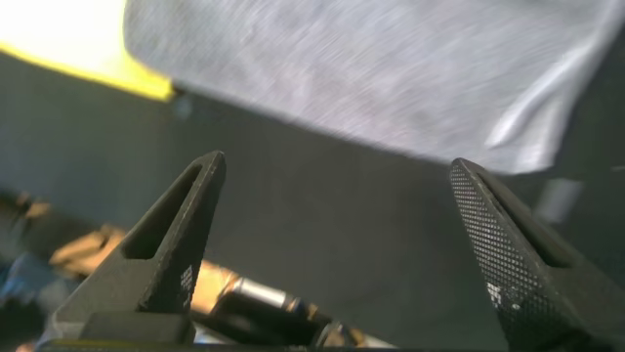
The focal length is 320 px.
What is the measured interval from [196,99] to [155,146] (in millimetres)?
79

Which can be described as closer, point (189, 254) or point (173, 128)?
point (189, 254)

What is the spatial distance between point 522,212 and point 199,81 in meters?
0.263

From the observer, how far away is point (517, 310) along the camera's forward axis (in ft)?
0.283

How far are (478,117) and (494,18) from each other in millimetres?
60

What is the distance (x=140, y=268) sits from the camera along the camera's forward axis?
0.252 ft

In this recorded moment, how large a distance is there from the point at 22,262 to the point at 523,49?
0.663 metres

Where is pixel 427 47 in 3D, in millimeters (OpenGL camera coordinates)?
(77, 87, -208)

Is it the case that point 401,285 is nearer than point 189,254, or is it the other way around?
point 189,254

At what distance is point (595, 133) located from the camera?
195 mm

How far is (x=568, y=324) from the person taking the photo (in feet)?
0.221

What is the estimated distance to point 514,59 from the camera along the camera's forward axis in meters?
0.193

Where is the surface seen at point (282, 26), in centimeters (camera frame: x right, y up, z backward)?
(-2.1, 11.5, -23.8)

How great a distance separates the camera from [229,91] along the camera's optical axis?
27.2 cm

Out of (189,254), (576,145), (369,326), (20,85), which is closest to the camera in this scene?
(189,254)

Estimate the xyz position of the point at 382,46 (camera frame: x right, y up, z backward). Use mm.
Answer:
(50, 92, -218)

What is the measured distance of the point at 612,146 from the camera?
0.637 feet

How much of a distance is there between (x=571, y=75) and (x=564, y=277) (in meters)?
0.169

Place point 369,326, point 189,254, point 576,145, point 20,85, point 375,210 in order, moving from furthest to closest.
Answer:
point 20,85 > point 369,326 > point 375,210 > point 576,145 > point 189,254

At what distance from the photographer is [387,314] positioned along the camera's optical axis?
28.7cm

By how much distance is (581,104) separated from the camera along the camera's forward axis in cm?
19.4

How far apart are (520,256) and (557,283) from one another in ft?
0.037

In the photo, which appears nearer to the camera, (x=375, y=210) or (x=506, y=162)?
(x=506, y=162)
